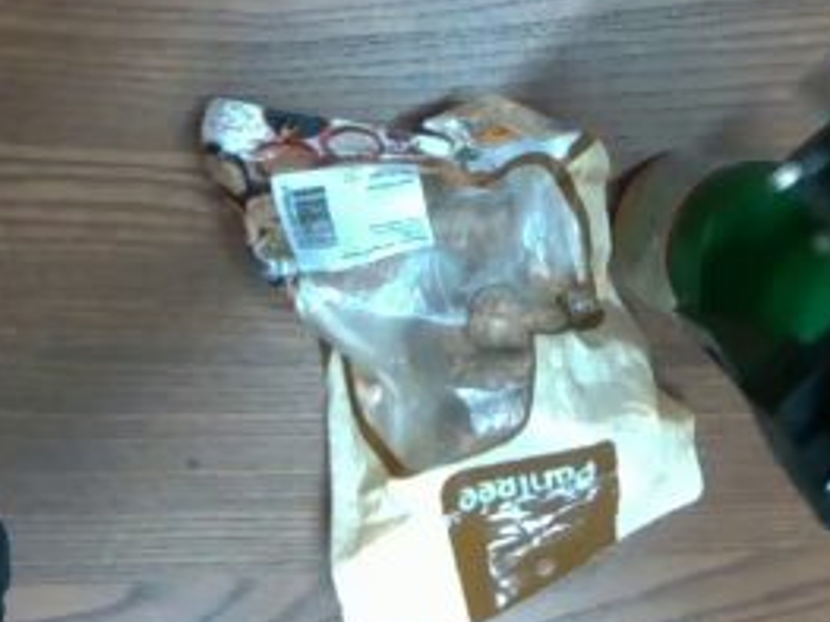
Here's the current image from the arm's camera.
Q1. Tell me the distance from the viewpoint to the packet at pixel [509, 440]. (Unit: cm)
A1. 37 centimeters

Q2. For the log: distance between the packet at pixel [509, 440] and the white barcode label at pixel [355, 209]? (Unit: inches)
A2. 4 inches

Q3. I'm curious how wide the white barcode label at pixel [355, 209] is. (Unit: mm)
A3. 48 millimeters

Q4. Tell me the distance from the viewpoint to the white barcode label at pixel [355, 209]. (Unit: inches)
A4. 14 inches

